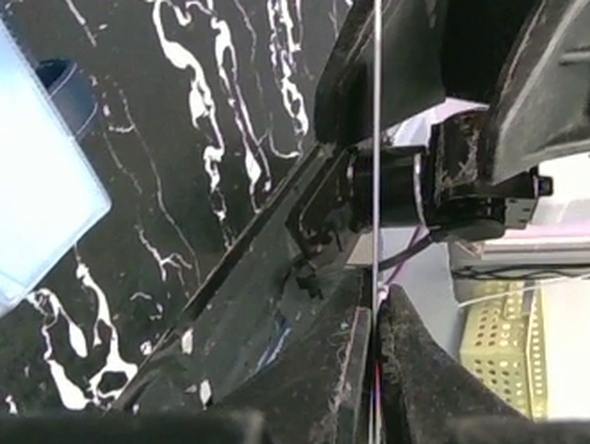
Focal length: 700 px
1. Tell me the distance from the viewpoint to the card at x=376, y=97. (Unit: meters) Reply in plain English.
Measured from the camera, the card at x=376, y=97 is 0.153 meters away.
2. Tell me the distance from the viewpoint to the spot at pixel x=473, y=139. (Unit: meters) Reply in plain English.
Measured from the camera, the spot at pixel x=473, y=139 is 0.460 meters away.
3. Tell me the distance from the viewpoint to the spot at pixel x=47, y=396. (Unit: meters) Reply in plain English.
Measured from the camera, the spot at pixel x=47, y=396 is 0.273 meters away.
